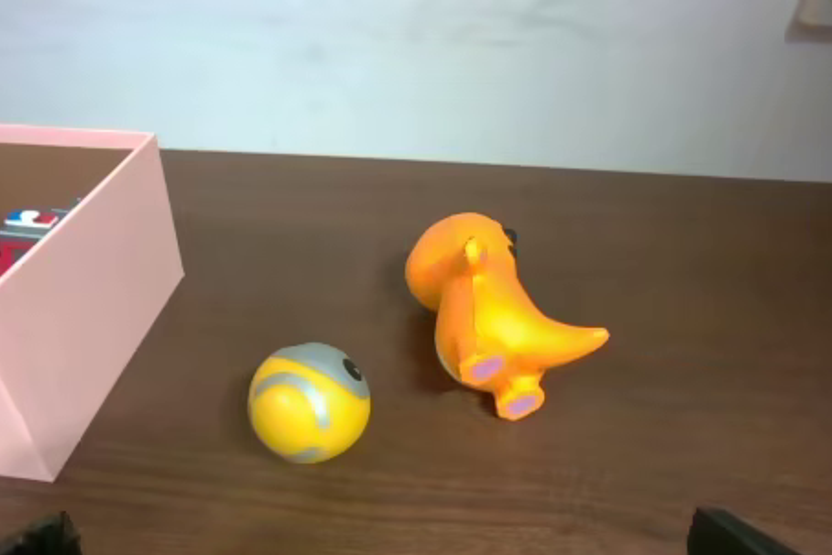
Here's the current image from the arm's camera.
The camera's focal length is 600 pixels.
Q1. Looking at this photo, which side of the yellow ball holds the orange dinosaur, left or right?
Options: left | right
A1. right

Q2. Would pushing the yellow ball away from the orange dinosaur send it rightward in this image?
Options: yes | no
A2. no

